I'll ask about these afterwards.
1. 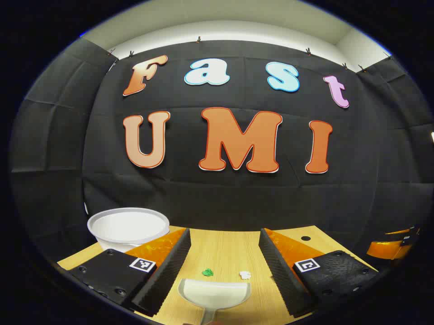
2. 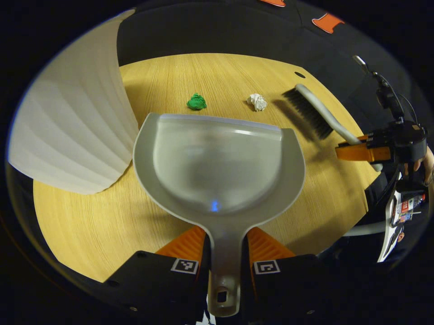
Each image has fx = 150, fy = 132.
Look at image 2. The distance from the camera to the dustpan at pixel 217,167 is 160mm.
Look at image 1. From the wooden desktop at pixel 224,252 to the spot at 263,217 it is 291mm.
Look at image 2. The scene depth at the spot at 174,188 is 145mm.
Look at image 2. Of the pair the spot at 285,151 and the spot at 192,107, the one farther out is the spot at 192,107.
